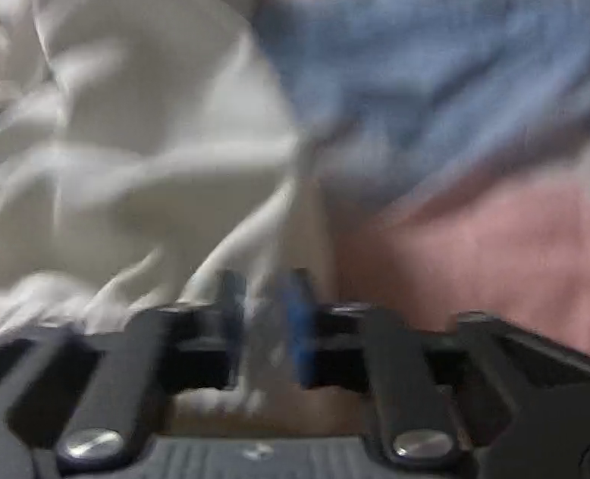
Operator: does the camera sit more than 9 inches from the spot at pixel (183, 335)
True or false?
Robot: false
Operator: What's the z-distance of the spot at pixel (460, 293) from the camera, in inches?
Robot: Somewhere near 8.3 inches.
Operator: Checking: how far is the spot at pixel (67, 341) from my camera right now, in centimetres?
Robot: 8.2 centimetres.
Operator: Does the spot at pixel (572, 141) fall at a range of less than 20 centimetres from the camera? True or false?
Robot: false
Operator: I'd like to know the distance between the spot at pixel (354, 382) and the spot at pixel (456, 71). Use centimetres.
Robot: ~27.0 centimetres
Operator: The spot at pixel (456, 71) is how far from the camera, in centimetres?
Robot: Looks like 31.8 centimetres.
